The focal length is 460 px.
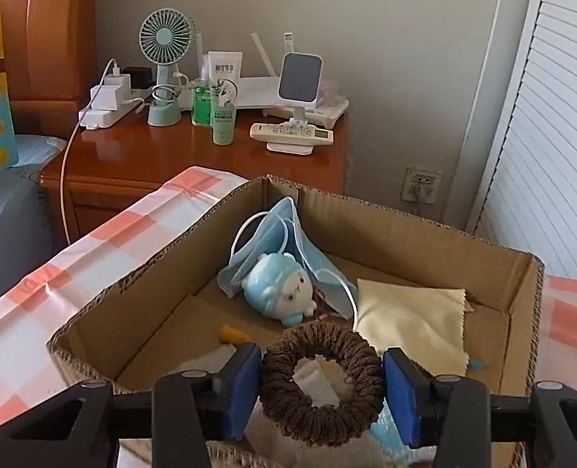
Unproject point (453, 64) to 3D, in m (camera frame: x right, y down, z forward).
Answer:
(0.344, -0.363, 0.890)

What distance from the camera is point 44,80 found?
0.78 m

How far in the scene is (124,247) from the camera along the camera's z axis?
429mm

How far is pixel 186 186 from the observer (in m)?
0.53

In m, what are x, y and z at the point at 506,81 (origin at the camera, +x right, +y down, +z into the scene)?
(0.457, -0.330, 0.866)

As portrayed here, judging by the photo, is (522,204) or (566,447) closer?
(566,447)

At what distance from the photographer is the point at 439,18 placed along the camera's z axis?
0.84m

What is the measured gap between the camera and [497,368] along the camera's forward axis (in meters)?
0.31

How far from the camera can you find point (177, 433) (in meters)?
0.07

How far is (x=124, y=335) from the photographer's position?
294 millimetres

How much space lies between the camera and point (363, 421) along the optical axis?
0.13 meters

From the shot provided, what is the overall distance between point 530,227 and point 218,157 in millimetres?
546

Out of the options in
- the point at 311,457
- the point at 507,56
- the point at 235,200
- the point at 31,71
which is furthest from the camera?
the point at 507,56

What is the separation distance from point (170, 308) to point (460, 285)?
0.24m

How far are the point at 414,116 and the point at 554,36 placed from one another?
0.37 m

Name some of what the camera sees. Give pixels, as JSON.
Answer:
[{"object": "brown scrunchie", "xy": [320, 385]}, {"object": "cardboard box", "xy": [522, 320]}]

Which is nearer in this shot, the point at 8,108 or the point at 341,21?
the point at 8,108

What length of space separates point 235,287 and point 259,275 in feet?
0.12
